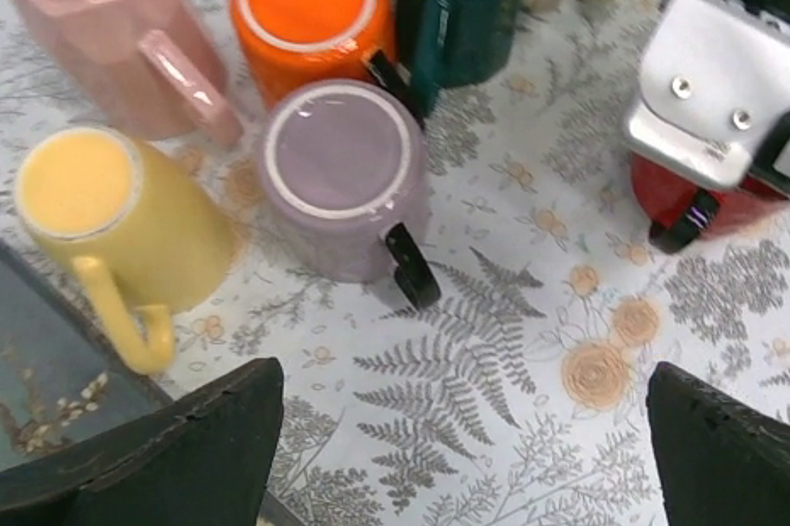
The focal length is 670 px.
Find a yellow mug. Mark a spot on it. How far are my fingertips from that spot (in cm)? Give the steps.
Where the fingertips would meet: pixel (461, 379), depth ≈ 14.9 cm
Yellow mug: pixel (118, 214), depth ≈ 28.7 cm
Forward = object depth - fingertip depth = 28.7 - 14.9 = 13.8 cm
Right of the fingertips ≈ -15.2 cm
Down from the fingertips ≈ -5.4 cm
Distance = √(forward² + right² + down²) = √(13.8² + (-15.2)² + (-5.4)²) = 21.2 cm
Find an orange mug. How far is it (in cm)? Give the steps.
Pixel: (310, 2)
Opposite edges: (244, 50), (391, 15)
Apparent size = √((391 - 244)² + (50 - 15)²) = 151 px
Actual size ≈ 7.7 cm
Depth = focal length × actual size / apparent size = 670 × 7.7 / 151 = 34.2 cm
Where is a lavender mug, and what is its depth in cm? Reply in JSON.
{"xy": [344, 151], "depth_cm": 32.1}
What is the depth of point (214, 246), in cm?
36.3
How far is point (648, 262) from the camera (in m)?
0.408
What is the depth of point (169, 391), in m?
0.371
